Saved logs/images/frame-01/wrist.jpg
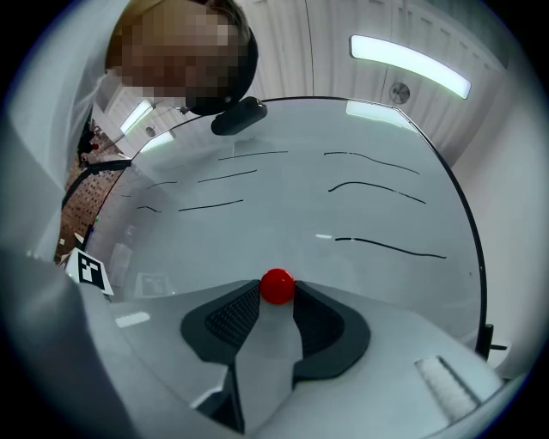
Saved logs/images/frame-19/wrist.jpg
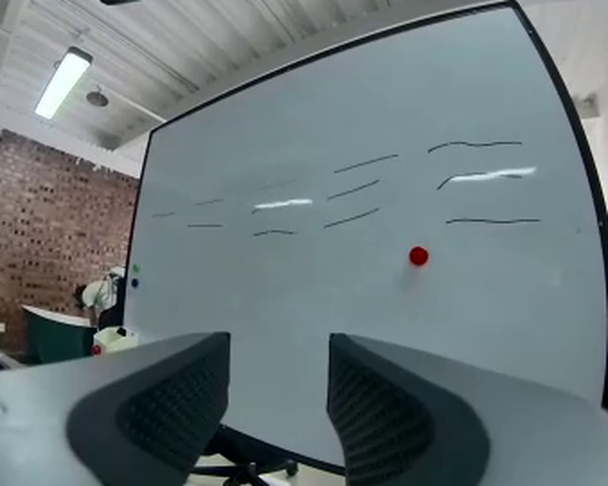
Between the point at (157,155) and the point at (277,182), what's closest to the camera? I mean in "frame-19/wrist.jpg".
The point at (277,182) sits closer.
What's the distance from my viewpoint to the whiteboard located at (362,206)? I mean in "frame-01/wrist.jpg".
Maybe 12.2 centimeters.
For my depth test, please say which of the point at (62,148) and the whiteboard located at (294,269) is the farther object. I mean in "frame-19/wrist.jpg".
Farther: the point at (62,148)
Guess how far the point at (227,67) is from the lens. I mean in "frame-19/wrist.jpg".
Estimated at 203.5 centimeters.
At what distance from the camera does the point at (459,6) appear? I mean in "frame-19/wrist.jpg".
About 119.9 centimeters.
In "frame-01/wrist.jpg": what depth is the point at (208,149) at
Around 23.5 centimeters.
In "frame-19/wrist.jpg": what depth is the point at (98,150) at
The depth is 300.9 centimeters.
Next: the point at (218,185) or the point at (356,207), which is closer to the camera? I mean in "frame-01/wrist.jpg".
The nearer one is the point at (356,207).
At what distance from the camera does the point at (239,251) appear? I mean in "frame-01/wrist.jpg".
12.6 centimeters, roughly.
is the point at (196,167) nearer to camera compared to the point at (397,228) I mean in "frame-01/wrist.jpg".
no
